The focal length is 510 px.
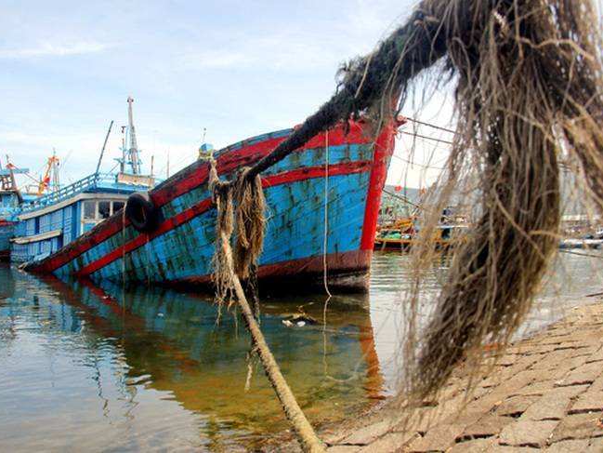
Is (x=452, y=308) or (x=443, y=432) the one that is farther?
(x=443, y=432)

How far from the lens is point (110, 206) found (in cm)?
1930

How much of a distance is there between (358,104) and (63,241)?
19.0 metres

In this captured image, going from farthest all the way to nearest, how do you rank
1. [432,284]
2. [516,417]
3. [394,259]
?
[394,259] → [516,417] → [432,284]

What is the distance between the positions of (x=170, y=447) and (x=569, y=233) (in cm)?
356

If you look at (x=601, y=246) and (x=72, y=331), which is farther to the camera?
(x=72, y=331)

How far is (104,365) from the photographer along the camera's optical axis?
261 inches

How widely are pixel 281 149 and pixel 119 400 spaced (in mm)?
3197

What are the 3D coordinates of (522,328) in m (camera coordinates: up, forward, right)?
(-1.70, 8.45, 3.68)

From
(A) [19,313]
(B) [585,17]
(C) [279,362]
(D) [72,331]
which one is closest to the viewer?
(B) [585,17]

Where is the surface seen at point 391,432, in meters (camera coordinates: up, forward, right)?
(-1.45, 3.63, 0.64)

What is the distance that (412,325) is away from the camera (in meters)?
1.86

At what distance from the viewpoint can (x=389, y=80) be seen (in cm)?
213

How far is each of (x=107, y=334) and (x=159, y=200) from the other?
5.03 metres

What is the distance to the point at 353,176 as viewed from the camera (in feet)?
38.1

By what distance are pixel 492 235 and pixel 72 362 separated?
21.5 feet

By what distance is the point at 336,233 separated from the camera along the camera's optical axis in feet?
39.2

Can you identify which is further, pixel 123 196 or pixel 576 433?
pixel 123 196

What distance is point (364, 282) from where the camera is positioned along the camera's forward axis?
1259cm

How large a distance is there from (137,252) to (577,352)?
11.6 meters

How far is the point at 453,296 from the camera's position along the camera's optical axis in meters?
1.77

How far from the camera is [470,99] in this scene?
1.70m

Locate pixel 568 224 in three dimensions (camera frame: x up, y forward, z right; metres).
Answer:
(0.01, 1.70, 0.90)
